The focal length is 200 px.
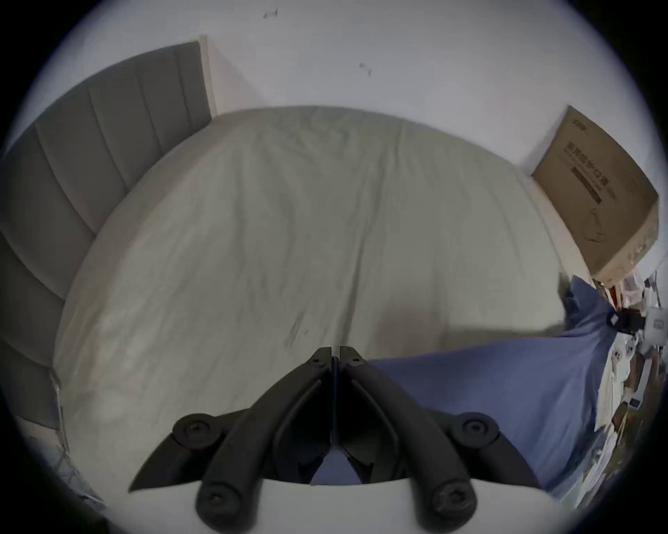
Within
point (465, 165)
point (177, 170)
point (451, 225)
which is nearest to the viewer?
point (451, 225)

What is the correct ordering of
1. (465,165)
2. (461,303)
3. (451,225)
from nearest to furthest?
1. (461,303)
2. (451,225)
3. (465,165)

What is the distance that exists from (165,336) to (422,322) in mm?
276

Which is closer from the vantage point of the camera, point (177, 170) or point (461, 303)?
point (461, 303)

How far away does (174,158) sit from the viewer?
351mm

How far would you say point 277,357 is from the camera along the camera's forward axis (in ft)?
0.528

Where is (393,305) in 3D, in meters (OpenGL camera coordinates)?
(0.061, -0.038, -0.195)

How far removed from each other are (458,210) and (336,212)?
8.51 inches

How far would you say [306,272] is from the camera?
207 millimetres

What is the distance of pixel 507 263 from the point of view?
24.1 cm

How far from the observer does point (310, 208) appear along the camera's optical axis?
0.839 ft

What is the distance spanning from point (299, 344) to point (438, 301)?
0.154 m

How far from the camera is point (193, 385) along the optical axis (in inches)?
5.32

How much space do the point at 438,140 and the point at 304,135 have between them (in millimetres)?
416

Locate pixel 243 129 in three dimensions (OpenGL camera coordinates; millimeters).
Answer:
(-252, 384, -422)

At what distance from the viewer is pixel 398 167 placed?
13.32 inches

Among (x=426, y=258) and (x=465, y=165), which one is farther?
(x=465, y=165)

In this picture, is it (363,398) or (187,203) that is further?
(187,203)

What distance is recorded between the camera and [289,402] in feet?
0.198

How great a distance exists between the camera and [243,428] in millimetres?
43

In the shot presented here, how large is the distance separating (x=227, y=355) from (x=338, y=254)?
0.515ft

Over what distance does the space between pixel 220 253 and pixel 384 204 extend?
0.761ft

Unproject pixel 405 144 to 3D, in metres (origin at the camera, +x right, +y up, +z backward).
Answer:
(0.176, 0.306, -0.409)
